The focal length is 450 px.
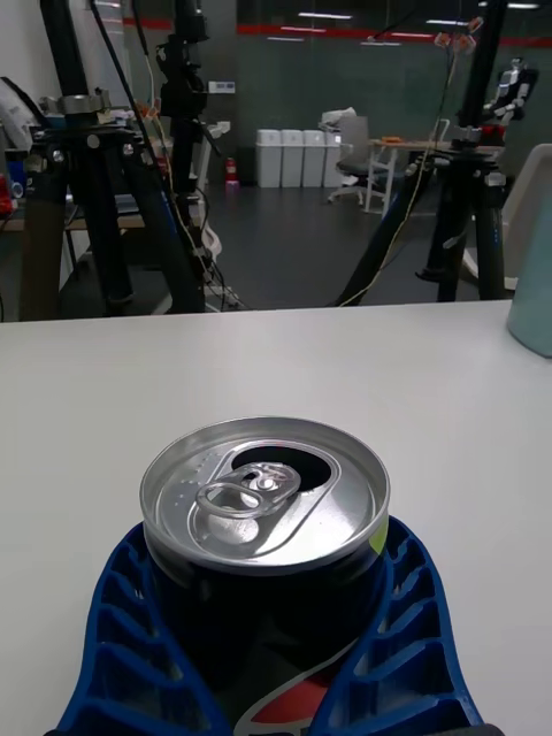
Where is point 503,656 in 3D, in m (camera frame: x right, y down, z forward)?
(0.085, 0.106, 0.166)

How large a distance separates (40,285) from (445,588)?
1.759ft

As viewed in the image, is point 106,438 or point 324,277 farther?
point 324,277

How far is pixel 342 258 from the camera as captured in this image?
3.551 m

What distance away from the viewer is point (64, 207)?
1.772 feet

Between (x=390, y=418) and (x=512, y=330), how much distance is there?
0.196 m

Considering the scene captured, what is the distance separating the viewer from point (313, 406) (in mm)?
307

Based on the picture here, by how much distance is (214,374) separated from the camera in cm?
33.9

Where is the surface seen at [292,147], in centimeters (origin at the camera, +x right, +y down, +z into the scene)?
(25.3, -298.0, 601.3)

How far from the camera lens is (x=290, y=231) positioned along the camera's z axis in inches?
167.63

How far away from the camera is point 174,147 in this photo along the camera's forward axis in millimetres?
640

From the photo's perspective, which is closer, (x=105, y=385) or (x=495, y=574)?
(x=495, y=574)

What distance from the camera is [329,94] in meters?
6.154

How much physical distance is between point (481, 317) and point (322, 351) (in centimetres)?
18.4

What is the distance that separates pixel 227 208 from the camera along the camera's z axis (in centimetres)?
511.9

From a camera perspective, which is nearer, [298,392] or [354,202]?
[298,392]

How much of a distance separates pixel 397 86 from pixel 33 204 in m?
7.172
